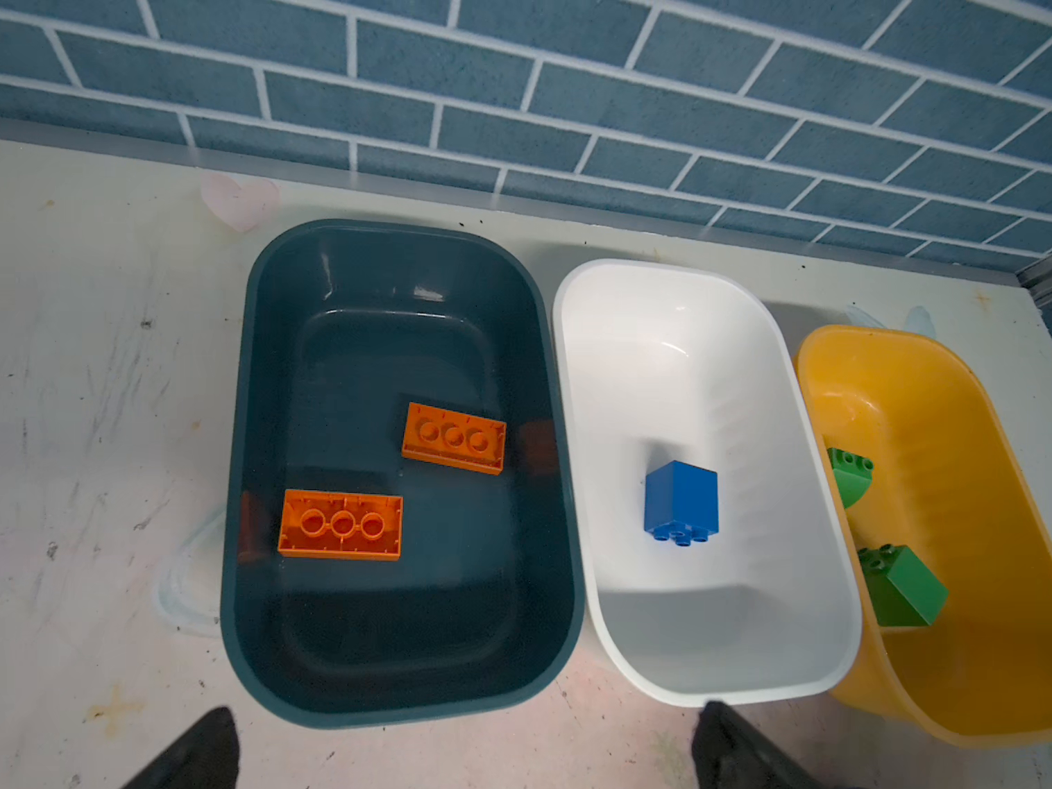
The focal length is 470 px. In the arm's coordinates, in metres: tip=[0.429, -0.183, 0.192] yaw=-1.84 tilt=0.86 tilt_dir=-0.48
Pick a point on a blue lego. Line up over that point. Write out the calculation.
Blue lego: at (678, 487)
Where the gripper would land: (387, 671)
Error right in the picture ~ 0.174 m
Error up in the picture ~ 0.096 m
Picture right, in the arm's axes = (cos(yaw), sin(yaw)) = (cos(-1.84), sin(-1.84)) = (-0.266, -0.964)
Picture up, in the arm's axes = (-sin(yaw), cos(yaw)) = (0.964, -0.266)
Move = error right * picture right + error up * picture up = 0.174 * (-0.266, -0.964) + 0.096 * (0.964, -0.266) = (0.046, -0.193) m
New position = tip + move = (0.429, -0.183) + (0.046, -0.193) = (0.475, -0.376) m
Length of the move = sqrt(0.046**2 + (-0.193)**2) = 0.198 m
Lined up before the move (within 0.02 m)? 0.198 >= 0.02, so no
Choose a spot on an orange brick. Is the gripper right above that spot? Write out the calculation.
Orange brick: at (336, 524)
Where the gripper would land: (387, 671)
Error right in the picture ~ -0.032 m
Error up in the picture ~ 0.071 m
Picture right, in the arm's axes = (cos(yaw), sin(yaw)) = (cos(-1.84), sin(-1.84)) = (-0.266, -0.964)
Picture up, in the arm's axes = (-sin(yaw), cos(yaw)) = (0.964, -0.266)
Move = error right * picture right + error up * picture up = -0.032 * (-0.266, -0.964) + 0.071 * (0.964, -0.266) = (0.077, 0.012) m
New position = tip + move = (0.429, -0.183) + (0.077, 0.012) = (0.506, -0.171) m
Length of the move = sqrt(0.077**2 + 0.012**2) = 0.078 m
Lined up (within 0.02 m)? 0.078 >= 0.02, so no
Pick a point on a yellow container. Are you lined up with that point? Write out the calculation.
Yellow container: at (992, 674)
Where the gripper would land: (387, 671)
Error right in the picture ~ 0.374 m
Error up in the picture ~ -0.008 m
Picture right, in the arm's axes = (cos(yaw), sin(yaw)) = (cos(-1.84), sin(-1.84)) = (-0.266, -0.964)
Picture up, in the arm's axes = (-sin(yaw), cos(yaw)) = (0.964, -0.266)
Move = error right * picture right + error up * picture up = 0.374 * (-0.266, -0.964) + (-0.008) * (0.964, -0.266) = (-0.107, -0.358) m
New position = tip + move = (0.429, -0.183) + (-0.107, -0.358) = (0.322, -0.541) m
Length of the move = sqrt((-0.107)**2 + (-0.358)**2) = 0.374 m
Lined up (within 0.02 m)? 0.374 >= 0.02, so no
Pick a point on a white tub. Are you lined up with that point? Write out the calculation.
White tub: at (728, 617)
Where the gripper would land: (387, 671)
Error right in the picture ~ 0.221 m
Error up in the picture ~ 0.026 m
Picture right, in the arm's axes = (cos(yaw), sin(yaw)) = (cos(-1.84), sin(-1.84)) = (-0.266, -0.964)
Picture up, in the arm's axes = (-sin(yaw), cos(yaw)) = (0.964, -0.266)
Move = error right * picture right + error up * picture up = 0.221 * (-0.266, -0.964) + 0.026 * (0.964, -0.266) = (-0.034, -0.220) m
New position = tip + move = (0.429, -0.183) + (-0.034, -0.220) = (0.395, -0.403) m
Length of the move = sqrt((-0.034)**2 + (-0.220)**2) = 0.223 m
Lined up (within 0.02 m)? 0.223 >= 0.02, so no
